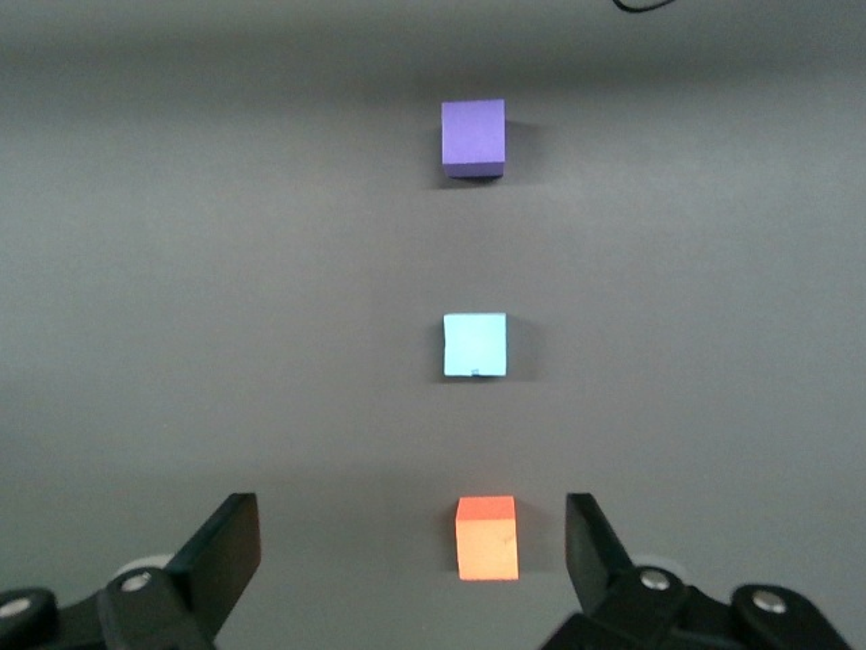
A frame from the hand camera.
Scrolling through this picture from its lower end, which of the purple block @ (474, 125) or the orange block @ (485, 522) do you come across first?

The orange block

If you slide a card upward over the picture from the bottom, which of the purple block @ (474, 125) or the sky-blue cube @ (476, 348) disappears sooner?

The sky-blue cube

